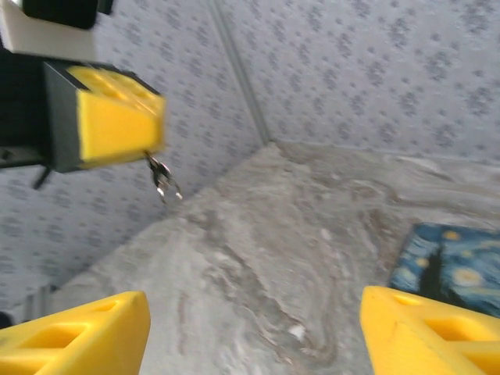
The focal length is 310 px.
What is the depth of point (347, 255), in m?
0.454
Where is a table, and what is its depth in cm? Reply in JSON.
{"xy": [258, 258], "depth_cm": 52.6}
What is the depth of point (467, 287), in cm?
26.8
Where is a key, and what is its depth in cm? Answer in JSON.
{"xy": [162, 178], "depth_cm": 16.1}
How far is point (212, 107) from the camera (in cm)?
89.7
